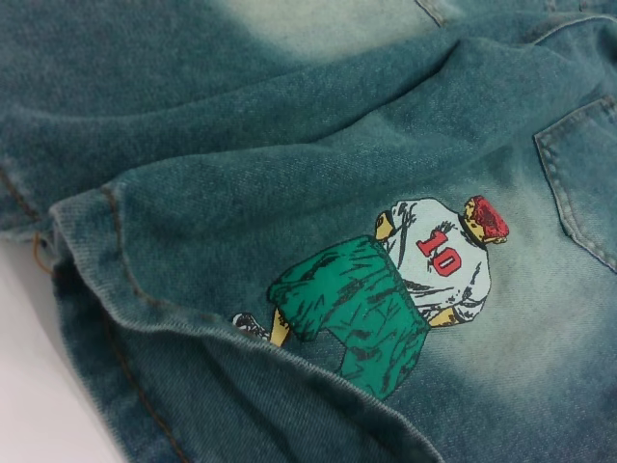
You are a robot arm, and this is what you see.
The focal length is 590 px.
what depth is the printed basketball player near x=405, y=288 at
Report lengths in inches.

Roughly 9.2 in.

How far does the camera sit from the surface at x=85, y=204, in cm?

I'd say 16.9 cm.

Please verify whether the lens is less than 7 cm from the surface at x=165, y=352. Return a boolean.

false

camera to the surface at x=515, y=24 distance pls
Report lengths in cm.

32.9 cm or so.

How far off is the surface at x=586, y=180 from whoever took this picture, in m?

Roughly 0.337 m.

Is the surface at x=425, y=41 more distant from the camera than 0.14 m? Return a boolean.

true

